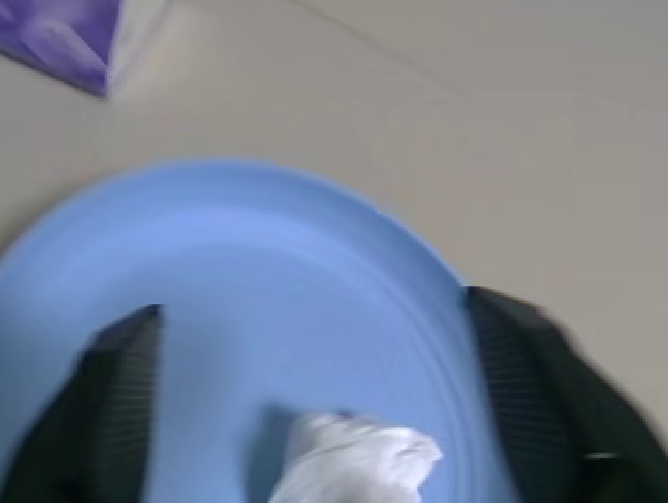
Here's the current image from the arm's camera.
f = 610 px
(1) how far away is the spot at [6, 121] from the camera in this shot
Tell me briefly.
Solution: 234 millimetres or so.
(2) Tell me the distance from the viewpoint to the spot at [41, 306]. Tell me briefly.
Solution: Looks like 184 millimetres.
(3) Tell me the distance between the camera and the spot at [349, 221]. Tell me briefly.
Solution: Estimated at 263 millimetres.
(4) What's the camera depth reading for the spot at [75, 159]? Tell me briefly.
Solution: Estimated at 241 millimetres.
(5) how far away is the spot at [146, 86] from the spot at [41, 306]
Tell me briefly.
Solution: They're about 134 millimetres apart.
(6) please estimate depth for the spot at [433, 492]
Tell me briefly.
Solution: The spot at [433, 492] sits about 225 millimetres away.
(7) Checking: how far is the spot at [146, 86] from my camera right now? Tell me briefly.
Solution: The camera is 279 millimetres from the spot at [146, 86].
